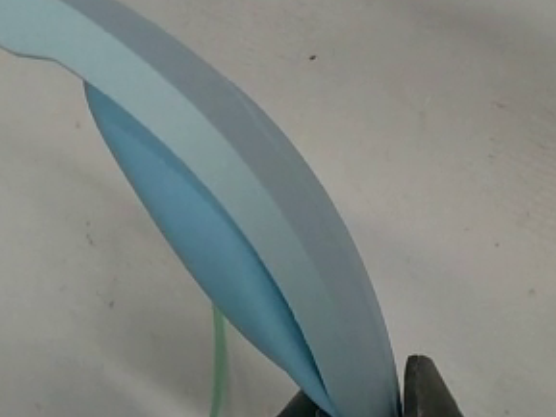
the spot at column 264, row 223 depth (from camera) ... 10.2 cm
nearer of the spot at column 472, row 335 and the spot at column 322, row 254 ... the spot at column 322, row 254
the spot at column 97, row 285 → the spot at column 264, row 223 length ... 29.3 cm
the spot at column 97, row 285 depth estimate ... 38.1 cm
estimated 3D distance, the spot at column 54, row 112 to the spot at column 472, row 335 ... 23.5 cm
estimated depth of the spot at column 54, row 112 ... 40.3 cm
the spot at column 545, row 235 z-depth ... 29.0 cm
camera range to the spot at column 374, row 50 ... 33.2 cm
